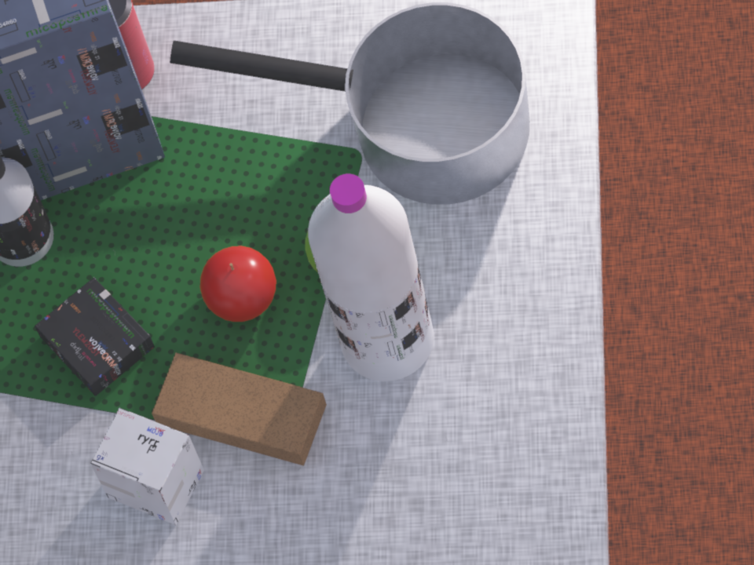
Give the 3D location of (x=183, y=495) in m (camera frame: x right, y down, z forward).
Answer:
(-0.177, 0.195, 3.000)

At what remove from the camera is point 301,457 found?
118.31 inches

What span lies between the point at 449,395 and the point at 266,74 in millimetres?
349

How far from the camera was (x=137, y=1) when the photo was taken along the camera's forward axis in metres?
4.29

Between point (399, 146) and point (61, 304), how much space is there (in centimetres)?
35.8

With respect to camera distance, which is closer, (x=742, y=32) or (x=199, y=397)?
(x=199, y=397)

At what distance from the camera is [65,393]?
307.9cm

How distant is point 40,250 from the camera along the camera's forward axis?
3.13 metres

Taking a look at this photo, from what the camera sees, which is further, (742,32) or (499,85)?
(742,32)

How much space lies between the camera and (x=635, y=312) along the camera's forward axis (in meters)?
4.02

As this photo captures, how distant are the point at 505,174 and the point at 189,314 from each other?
32.8 cm

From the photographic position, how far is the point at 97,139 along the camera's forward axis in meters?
3.10

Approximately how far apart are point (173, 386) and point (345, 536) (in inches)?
8.47

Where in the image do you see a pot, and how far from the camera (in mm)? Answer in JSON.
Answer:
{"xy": [417, 98], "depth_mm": 3168}

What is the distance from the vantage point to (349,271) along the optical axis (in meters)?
2.84

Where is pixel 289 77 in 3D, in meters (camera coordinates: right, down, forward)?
(-0.082, -0.193, 3.084)

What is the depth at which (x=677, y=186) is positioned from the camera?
13.412 feet

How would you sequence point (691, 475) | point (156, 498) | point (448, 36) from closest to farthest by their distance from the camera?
point (156, 498) → point (448, 36) → point (691, 475)
